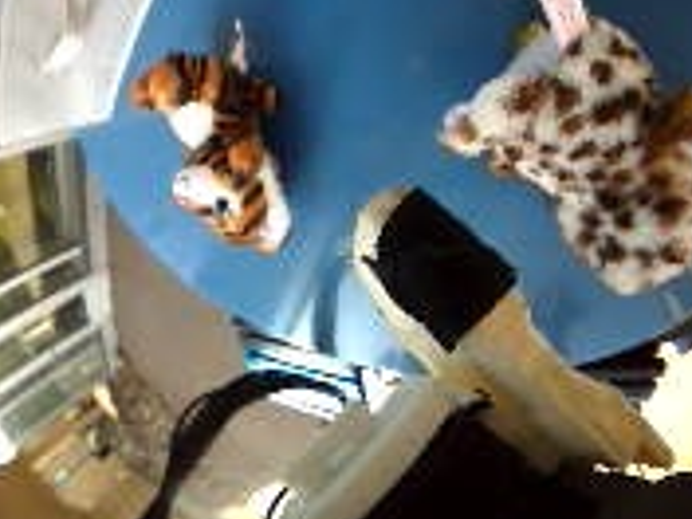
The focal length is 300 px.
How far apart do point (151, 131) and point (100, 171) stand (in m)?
0.193

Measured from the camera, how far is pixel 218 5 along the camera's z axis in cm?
18.7

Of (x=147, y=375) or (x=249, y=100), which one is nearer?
(x=249, y=100)

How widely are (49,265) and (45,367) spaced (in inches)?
64.08

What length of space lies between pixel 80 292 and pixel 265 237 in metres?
3.037

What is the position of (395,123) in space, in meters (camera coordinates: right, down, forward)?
(0.036, -0.093, 0.195)

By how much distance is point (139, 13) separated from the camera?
202 mm

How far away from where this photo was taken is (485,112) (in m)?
0.096

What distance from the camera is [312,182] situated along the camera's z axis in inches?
9.60

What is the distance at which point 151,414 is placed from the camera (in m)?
3.478

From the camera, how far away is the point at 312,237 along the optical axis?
10.69 inches

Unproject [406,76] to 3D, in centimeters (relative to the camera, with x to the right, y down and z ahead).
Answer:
(4.3, -11.9, 17.6)

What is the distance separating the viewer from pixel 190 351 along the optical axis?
2.118m

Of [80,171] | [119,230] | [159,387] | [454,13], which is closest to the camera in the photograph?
[454,13]

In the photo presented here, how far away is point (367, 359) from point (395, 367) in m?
0.030

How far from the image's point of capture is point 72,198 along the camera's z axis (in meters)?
1.543

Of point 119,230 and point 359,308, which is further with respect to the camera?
point 119,230

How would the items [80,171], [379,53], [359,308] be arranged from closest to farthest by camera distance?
[379,53] < [359,308] < [80,171]

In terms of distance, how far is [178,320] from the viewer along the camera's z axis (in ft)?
6.458

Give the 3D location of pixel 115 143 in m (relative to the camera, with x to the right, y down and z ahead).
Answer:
(-0.323, -0.160, 0.325)

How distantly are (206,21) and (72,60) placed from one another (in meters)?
0.155

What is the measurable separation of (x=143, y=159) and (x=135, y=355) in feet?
11.992

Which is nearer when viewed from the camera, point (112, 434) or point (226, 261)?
point (226, 261)
